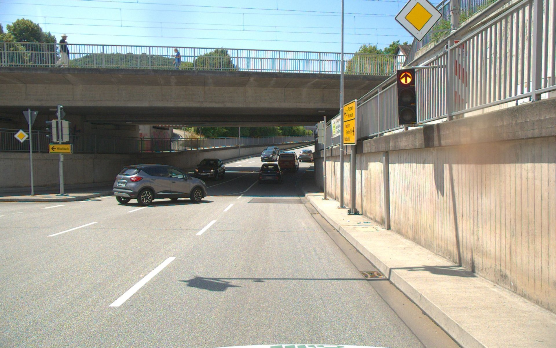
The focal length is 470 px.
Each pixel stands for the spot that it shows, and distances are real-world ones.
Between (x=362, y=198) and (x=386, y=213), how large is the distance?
313cm

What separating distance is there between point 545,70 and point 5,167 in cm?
2873

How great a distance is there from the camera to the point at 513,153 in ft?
17.7

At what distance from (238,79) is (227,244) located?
60.4ft

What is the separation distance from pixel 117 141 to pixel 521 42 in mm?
33996

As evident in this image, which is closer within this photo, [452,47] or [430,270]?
[430,270]

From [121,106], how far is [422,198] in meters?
23.0

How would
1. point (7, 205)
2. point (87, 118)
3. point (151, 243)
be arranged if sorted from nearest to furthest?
1. point (151, 243)
2. point (7, 205)
3. point (87, 118)

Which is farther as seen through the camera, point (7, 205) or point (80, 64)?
point (80, 64)

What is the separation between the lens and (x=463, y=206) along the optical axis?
6.90m

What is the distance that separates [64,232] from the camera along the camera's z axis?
1119 cm

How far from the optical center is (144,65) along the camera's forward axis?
83.2ft

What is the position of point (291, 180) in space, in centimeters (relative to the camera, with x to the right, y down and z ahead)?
(78, 71, 3913)

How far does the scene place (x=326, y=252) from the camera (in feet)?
29.5

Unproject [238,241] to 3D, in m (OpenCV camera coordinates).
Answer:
(-0.97, 1.45, 10.16)

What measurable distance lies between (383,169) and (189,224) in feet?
17.8

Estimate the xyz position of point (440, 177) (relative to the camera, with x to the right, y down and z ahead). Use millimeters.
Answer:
(2623, 107, 7784)

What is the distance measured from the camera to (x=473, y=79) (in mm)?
7434

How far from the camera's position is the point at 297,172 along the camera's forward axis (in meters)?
48.9

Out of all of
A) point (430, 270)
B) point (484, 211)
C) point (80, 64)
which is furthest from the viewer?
point (80, 64)

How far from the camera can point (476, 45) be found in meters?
6.61

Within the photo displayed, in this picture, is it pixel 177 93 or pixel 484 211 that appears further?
pixel 177 93

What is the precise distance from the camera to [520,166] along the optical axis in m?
5.24
